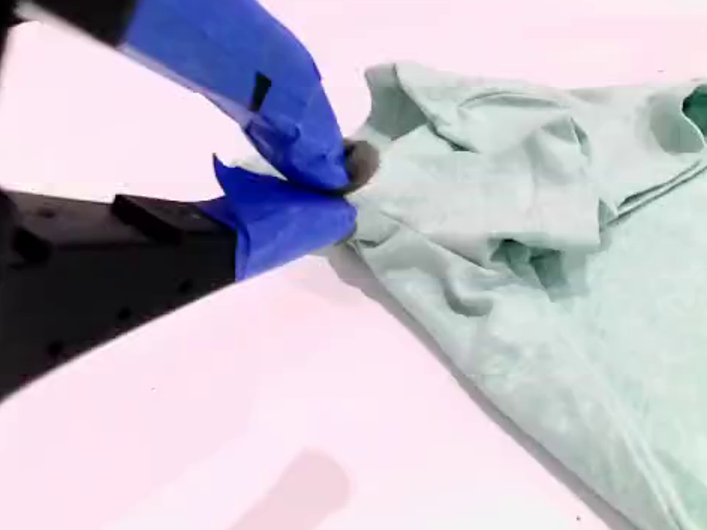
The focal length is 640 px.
(1) Depth of the spot at (x=498, y=355) minus depth of the spot at (x=202, y=250) in metres? Format: JSON
Solution: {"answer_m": 0.07}
(2) Depth of the spot at (x=122, y=126) minus depth of the spot at (x=703, y=434) in metres? Format: JSON
Solution: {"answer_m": 0.32}
(3) Depth of the spot at (x=528, y=222) minus depth of the spot at (x=388, y=523) in metres? Format: JSON
Solution: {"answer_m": 0.05}
(4) Please tell me the depth of the spot at (x=572, y=59) as seen from the camera. (Unit: metres) Format: JSON
Solution: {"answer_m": 0.43}
(5) Roughly how far is the spot at (x=388, y=523) from the spot at (x=498, y=355) in the actual scene in metres? Format: JSON
Solution: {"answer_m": 0.05}
(6) Determine the distance from the spot at (x=528, y=222) to the spot at (x=572, y=59). (Unit: metres) Format: JSON
Solution: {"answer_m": 0.30}
(7) Determine the distance from the spot at (x=703, y=434) to the spot at (x=122, y=126). (Unit: metres) Format: JSON
Solution: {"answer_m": 0.43}
